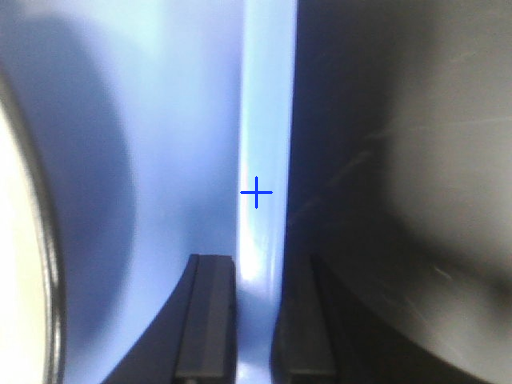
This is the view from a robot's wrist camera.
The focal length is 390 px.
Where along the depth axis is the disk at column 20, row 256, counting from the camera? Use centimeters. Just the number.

13.5

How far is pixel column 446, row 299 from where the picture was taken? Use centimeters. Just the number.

13.4

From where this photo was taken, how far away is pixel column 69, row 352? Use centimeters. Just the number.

14.7

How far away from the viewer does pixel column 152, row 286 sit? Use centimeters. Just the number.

14.8

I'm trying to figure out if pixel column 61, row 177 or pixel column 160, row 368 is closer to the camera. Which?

pixel column 160, row 368

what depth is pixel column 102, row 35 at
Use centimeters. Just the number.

14.4

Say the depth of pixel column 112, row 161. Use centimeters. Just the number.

14.7

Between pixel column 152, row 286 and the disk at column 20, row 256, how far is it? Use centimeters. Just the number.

4.5

